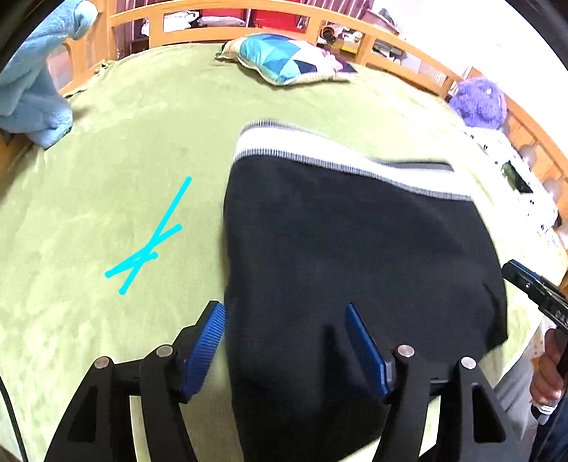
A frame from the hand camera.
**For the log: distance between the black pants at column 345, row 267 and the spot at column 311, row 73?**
The distance is about 55.2 cm.

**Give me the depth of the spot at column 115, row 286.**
I'd say 17.0 cm.

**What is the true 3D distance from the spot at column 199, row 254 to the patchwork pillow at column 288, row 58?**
About 52.7 cm apart.

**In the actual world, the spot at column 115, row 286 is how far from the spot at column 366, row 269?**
I'd say 22.2 cm.

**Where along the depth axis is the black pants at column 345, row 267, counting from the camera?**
I'd estimate 16.6 cm.

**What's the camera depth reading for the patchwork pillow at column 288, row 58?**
Roughly 46.2 cm from the viewpoint.

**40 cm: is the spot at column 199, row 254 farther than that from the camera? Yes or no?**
no

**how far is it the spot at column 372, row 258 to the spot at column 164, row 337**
Close to 18.2 cm.

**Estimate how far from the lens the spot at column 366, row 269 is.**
Roughly 16.9 cm.

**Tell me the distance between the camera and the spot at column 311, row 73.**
50.1 cm or so.

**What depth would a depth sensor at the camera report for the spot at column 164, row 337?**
Close to 15.6 cm.

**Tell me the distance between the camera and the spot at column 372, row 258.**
17.5 cm.

